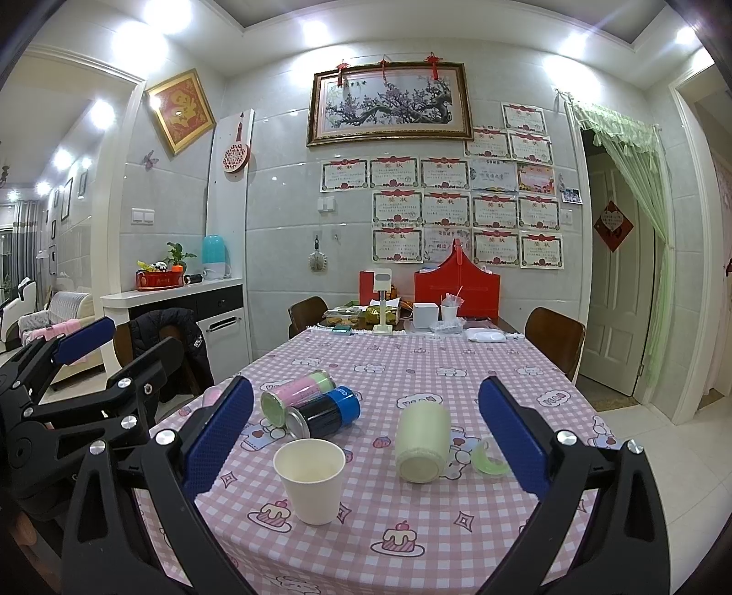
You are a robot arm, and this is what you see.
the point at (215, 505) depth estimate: 0.239m.
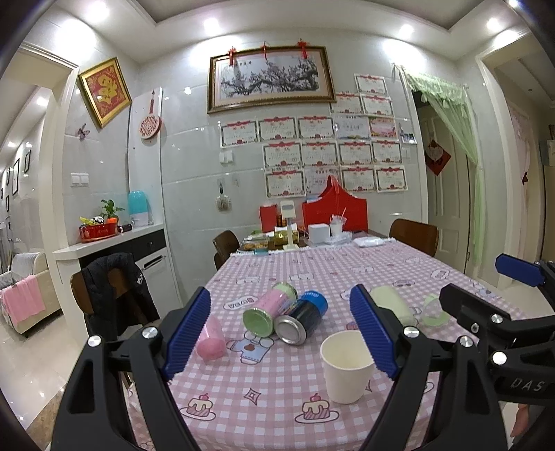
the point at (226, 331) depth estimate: 0.402m.
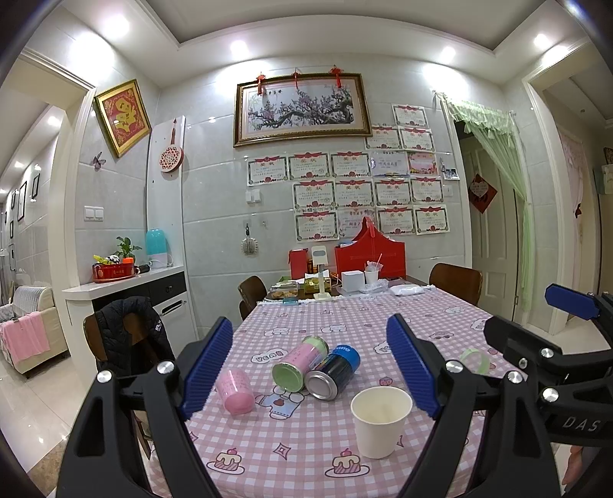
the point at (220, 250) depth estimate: 1.545m.
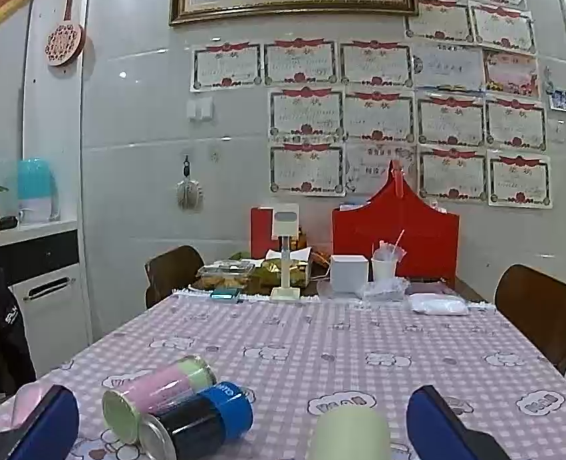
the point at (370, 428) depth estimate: 0.329m.
